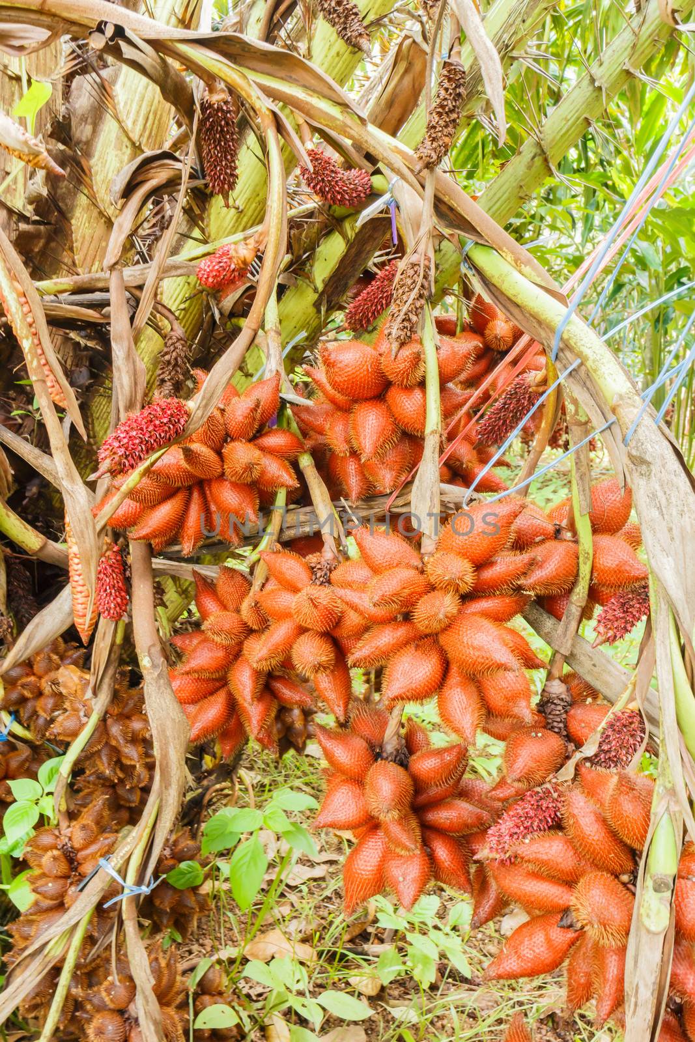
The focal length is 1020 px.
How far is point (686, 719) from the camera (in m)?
0.605
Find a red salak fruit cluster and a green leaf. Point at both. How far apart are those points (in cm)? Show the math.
Red salak fruit cluster: pixel (387, 411), depth ≈ 78.9 cm
Green leaf: pixel (247, 871), depth ≈ 94.8 cm
Gap in the image plane ≈ 43.0 cm
Depth gap = 94.8 - 78.9 = 15.9 cm
Distance = sqrt(gap in the image plane^2 + depth gap^2) = sqrt(43.0^2 + 15.9^2) = 45.8 cm
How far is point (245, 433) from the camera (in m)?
0.825
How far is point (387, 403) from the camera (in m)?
0.789
